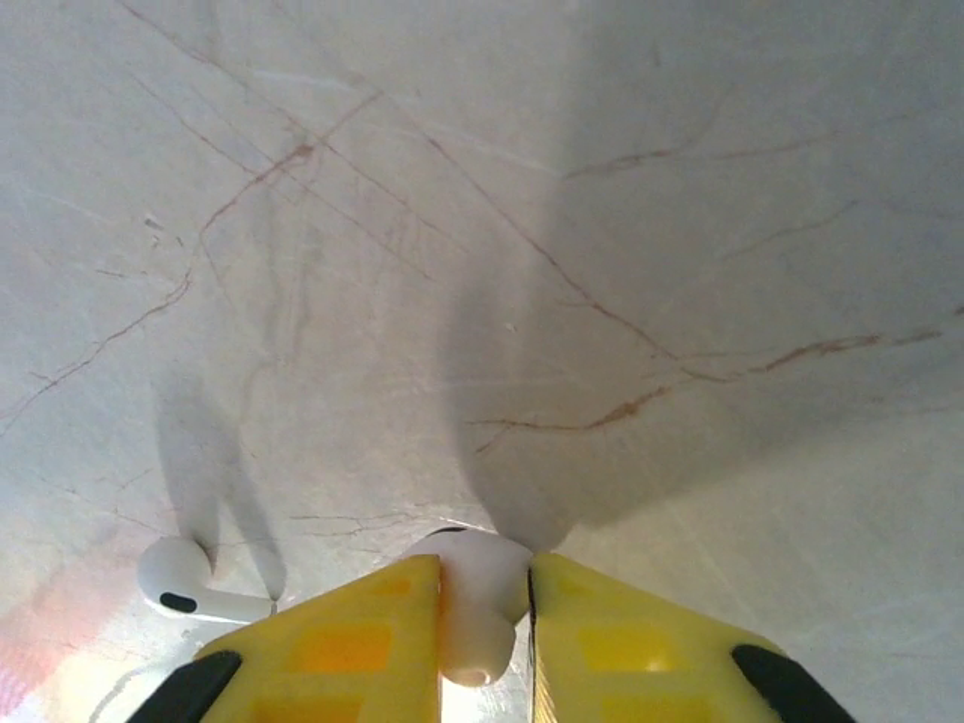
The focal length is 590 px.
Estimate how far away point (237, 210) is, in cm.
8.6
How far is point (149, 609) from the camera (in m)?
0.174
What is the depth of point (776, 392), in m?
0.068
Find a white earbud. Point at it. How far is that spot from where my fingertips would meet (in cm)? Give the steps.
Where the fingertips would meet: pixel (484, 586), depth ≈ 9.3 cm
White earbud: pixel (484, 565), depth ≈ 9.4 cm
Ahead = object depth − fingertip depth = 9.4 − 9.3 = 0.1 cm
Right of the fingertips ≈ 0.0 cm
Down from the fingertips ≈ -0.3 cm
Total distance = √(ahead² + right² + down²) = √(0.1² + 0.0² + (-0.3)²) = 0.3 cm
